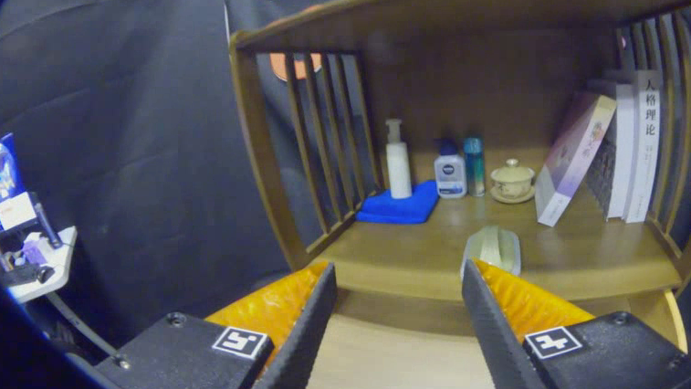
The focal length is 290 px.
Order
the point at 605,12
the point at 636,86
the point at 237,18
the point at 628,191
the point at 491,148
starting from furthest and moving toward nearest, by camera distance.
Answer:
the point at 237,18 → the point at 491,148 → the point at 628,191 → the point at 636,86 → the point at 605,12

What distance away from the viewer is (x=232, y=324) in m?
0.093

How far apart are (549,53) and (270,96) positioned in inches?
38.47

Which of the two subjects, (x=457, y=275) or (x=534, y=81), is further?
(x=534, y=81)

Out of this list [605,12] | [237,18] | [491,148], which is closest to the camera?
[605,12]

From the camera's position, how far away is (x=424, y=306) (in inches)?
13.31

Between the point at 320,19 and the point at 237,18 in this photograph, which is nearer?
the point at 320,19

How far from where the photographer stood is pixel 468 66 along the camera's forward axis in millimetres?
466

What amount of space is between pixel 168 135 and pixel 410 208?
3.056ft

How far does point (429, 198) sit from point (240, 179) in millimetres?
864

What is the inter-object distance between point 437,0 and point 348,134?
1.167 ft

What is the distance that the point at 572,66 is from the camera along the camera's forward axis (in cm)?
36.3

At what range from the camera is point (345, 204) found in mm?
565

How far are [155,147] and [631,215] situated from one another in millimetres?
1319

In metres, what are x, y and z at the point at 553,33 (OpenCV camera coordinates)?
(0.366, -0.327, 0.351)

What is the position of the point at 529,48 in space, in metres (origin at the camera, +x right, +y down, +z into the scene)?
(0.327, -0.298, 0.391)

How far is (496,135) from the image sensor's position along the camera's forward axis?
0.506 meters

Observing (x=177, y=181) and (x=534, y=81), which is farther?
(x=177, y=181)

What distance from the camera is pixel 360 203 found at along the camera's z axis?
23.55 inches

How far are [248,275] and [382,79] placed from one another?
108.9 centimetres

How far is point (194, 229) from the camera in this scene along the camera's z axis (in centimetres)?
105.1

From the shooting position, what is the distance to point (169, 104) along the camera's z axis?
3.016 ft

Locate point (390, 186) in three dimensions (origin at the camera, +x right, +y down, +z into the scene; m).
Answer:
(0.102, -0.020, 0.670)
